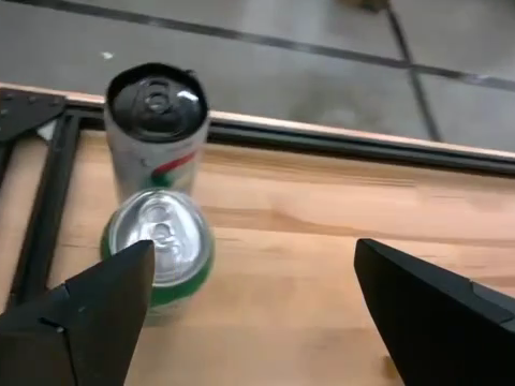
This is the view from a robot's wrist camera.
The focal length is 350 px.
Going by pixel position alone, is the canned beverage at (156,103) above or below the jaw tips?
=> above
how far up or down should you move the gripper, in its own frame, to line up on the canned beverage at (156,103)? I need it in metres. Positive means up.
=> 0.038
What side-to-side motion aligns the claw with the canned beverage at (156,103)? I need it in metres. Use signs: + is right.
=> -0.049
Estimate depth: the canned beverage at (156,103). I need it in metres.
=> 0.191
